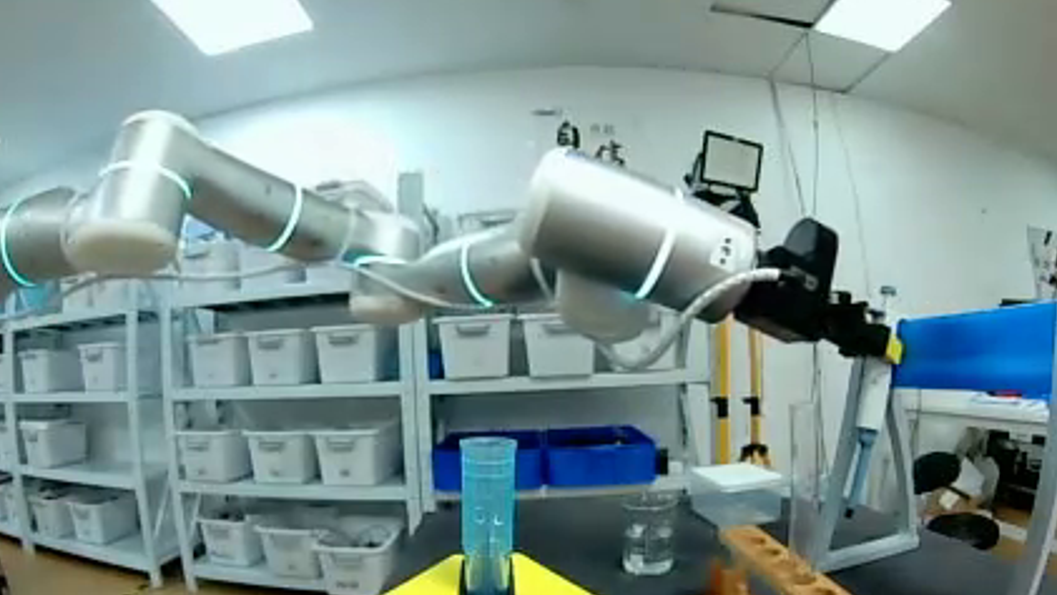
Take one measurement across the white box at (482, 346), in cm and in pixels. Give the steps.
Physical size ≈ 25.4 cm
Edge pixels: (440, 346), (508, 346)
Size in the image = 508 − 440 = 68 px
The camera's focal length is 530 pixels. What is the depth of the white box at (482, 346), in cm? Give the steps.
Distance = focal length × physical size ÷ size in the image = 530 × 25.4 ÷ 68 = 198.0 cm
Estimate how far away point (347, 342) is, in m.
2.087
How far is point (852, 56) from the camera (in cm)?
207.7
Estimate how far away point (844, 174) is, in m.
2.462
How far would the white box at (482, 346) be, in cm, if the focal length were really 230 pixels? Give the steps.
Distance = focal length × physical size ÷ size in the image = 230 × 25.4 ÷ 68 = 85.9 cm
